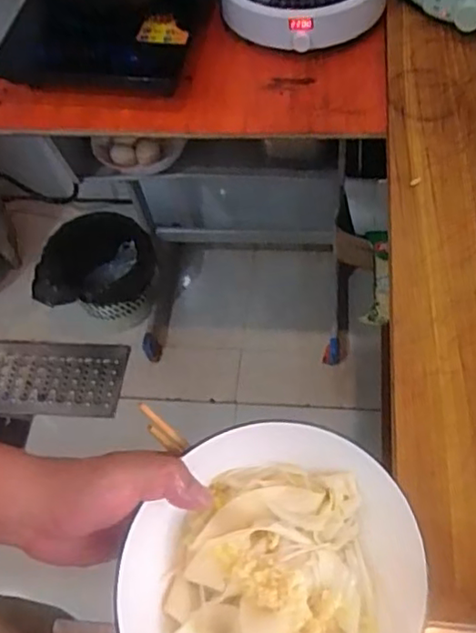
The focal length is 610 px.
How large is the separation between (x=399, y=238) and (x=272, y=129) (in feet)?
0.959

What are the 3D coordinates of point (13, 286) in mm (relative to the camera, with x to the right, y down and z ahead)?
(-629, -83, 1792)

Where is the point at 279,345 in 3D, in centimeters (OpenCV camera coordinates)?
(11.2, 7.5, 157.8)

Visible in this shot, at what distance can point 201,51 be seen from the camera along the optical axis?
3.058 ft

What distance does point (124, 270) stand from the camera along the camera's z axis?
1609mm

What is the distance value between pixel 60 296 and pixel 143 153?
51.6 centimetres

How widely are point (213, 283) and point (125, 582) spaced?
141.6 centimetres

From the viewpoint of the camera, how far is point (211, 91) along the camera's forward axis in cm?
92.0

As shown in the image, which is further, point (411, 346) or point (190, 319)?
point (190, 319)

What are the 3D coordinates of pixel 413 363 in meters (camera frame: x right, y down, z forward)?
(0.191, 0.051, 0.645)

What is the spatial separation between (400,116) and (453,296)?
32.8 cm

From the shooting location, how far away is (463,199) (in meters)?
0.757

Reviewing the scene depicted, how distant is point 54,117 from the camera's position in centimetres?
93.8

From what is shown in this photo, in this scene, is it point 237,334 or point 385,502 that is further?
point 237,334

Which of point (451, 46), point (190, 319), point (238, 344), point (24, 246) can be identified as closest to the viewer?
point (451, 46)

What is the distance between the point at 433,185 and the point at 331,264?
3.046ft

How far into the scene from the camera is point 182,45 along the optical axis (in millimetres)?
913

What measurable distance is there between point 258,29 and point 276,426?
697mm

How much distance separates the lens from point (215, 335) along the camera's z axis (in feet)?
5.321

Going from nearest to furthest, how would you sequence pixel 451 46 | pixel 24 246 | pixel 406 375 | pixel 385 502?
pixel 385 502, pixel 406 375, pixel 451 46, pixel 24 246

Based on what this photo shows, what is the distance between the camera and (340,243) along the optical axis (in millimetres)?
1350

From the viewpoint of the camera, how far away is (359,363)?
1544 millimetres

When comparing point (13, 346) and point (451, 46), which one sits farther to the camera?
point (13, 346)
